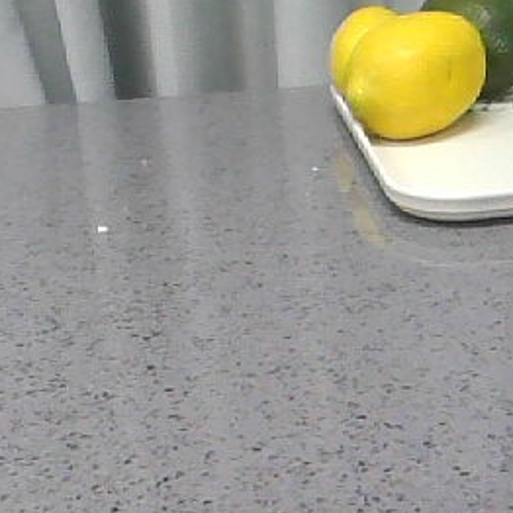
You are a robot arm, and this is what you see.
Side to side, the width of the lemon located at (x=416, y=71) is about 7.5 centimeters.
